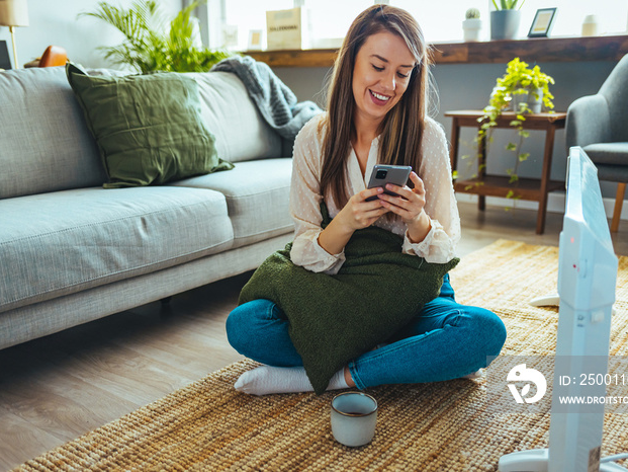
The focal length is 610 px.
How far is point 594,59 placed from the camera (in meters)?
3.02

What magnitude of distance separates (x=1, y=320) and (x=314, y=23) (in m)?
3.52

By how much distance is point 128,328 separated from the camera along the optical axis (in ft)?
6.27

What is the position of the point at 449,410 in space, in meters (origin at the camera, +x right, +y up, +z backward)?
(0.30, -0.39, -1.33)

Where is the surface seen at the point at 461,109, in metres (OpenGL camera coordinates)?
(0.92, 0.79, -3.78)

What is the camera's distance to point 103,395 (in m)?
1.47

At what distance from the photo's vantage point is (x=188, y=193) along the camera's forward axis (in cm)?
190

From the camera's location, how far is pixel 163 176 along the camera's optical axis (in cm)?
211

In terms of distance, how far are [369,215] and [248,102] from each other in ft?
5.39

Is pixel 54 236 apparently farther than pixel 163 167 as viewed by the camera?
No

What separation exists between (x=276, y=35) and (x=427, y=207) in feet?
10.7

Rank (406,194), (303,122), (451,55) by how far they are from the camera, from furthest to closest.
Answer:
(451,55)
(303,122)
(406,194)

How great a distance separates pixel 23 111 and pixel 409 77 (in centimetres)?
130

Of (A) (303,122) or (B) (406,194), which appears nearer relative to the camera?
(B) (406,194)

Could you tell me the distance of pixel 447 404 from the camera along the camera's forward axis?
136 cm

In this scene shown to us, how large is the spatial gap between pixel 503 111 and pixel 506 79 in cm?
18

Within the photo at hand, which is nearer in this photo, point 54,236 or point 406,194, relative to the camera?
point 406,194

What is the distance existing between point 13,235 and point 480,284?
60.5 inches

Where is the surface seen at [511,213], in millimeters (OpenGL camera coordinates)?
(1139, 131, -3483)

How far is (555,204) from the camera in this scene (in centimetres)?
345

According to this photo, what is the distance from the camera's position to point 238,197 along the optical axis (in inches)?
78.9

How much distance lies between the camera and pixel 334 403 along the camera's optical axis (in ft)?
3.92

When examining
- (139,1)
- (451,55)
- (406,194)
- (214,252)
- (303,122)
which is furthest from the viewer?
(139,1)
